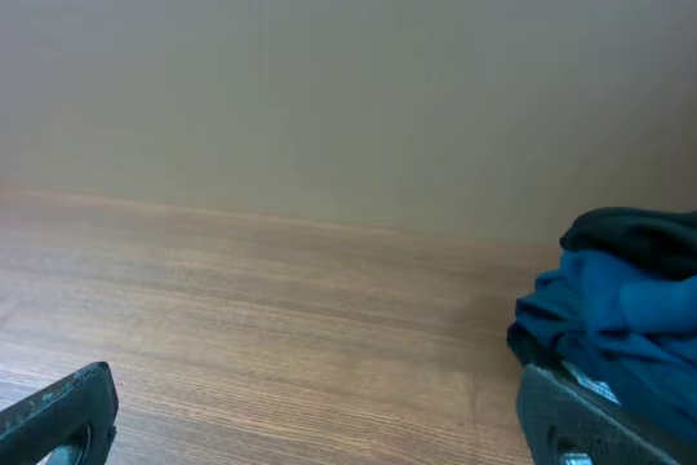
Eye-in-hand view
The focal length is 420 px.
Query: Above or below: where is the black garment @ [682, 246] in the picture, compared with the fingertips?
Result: above
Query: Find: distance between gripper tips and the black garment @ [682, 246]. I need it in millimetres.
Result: 314 millimetres
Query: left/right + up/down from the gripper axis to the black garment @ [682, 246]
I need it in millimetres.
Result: right by 245 millimetres, then down by 58 millimetres
